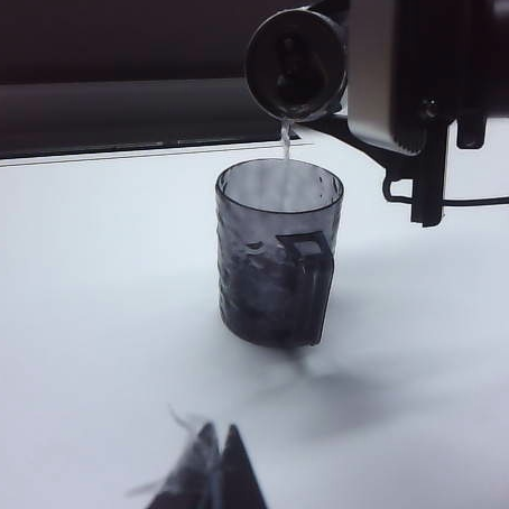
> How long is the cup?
11.8 centimetres
